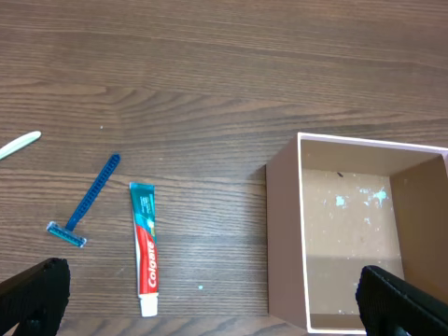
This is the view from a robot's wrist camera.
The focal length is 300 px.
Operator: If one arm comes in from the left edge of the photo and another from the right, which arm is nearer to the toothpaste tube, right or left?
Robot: Left
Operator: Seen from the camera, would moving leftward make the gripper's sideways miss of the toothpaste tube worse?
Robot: No
